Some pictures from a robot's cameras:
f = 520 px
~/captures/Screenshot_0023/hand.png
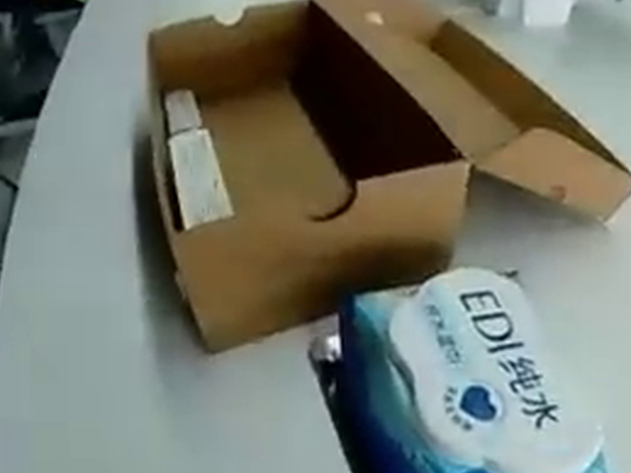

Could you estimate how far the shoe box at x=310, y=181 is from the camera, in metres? 0.388 m
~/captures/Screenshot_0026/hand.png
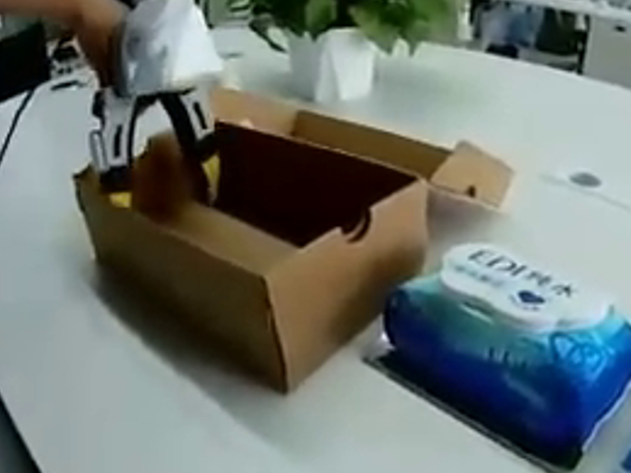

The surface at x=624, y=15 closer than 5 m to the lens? yes
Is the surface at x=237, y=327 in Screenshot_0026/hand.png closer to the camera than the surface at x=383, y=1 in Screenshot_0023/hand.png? yes
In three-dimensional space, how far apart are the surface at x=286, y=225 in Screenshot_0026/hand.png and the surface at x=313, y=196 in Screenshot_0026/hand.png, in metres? 0.049 m
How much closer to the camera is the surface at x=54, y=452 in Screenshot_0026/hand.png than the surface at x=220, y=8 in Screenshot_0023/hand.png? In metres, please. 0.422 m
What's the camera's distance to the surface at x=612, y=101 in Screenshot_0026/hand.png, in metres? 0.864 m
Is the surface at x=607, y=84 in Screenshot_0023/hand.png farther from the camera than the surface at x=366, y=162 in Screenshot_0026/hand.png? yes
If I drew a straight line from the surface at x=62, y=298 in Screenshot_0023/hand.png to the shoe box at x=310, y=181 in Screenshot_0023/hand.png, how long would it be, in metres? 0.199 m
